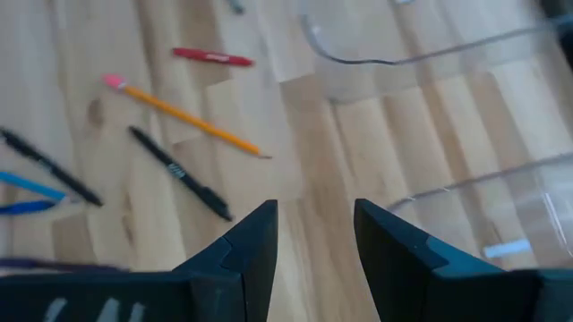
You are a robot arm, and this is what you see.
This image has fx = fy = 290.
Looking through the camera, the orange pencil at pixel x=183, y=114 is about 30.1 cm away.
Measured in 3D, the distance from the black pen at pixel x=179, y=173 to the orange pencil at pixel x=183, y=114 is 6.2 cm.
Relative to the camera, the red crayon at pixel x=213, y=58 sits at a depth of 30.9 cm.
In this image, the depth of the surface at x=115, y=67 is roughly 31.7 cm.
